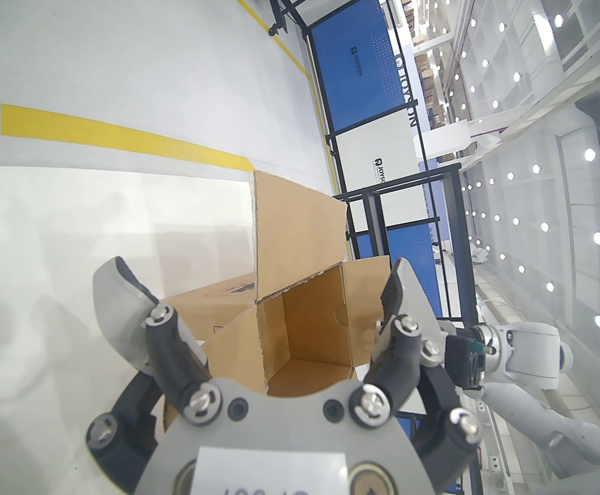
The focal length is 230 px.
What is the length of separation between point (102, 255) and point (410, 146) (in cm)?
310.8

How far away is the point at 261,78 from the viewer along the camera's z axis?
72.54 inches

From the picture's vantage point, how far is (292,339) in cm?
53.6

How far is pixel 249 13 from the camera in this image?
1.855 m

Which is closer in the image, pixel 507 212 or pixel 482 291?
pixel 507 212

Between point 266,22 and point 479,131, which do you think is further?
point 479,131

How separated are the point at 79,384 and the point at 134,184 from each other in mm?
232

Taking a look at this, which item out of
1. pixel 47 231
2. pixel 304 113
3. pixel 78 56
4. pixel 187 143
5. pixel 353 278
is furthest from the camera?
pixel 304 113

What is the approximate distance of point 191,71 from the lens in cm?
120.7

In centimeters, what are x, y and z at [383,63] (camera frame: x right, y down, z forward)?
(117.7, -228.0, 259.3)

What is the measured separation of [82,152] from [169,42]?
0.839m

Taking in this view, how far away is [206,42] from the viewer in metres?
1.330

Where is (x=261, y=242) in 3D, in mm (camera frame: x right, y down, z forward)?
(-22, -8, 200)

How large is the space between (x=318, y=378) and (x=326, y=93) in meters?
3.533

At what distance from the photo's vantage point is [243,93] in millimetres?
1584

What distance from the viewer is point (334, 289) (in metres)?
0.475

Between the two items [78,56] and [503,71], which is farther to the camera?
[503,71]

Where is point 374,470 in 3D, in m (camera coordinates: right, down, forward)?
(0.020, 0.049, 0.046)

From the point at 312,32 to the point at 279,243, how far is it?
412.9 centimetres

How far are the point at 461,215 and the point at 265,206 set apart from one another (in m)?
0.928

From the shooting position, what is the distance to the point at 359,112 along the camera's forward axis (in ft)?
9.229

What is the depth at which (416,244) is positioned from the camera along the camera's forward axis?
275.8 centimetres

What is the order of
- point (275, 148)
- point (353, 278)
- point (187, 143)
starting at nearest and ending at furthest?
point (353, 278), point (187, 143), point (275, 148)
